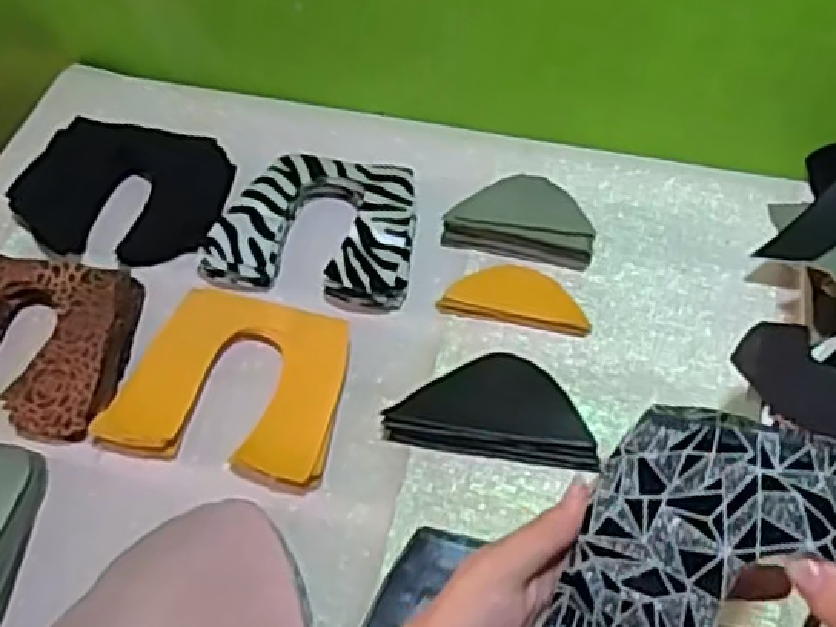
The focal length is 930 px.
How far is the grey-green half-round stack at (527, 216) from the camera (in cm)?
73.9
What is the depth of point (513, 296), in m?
0.702
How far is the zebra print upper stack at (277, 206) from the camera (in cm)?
73.8
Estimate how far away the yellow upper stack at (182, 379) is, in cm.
65.7
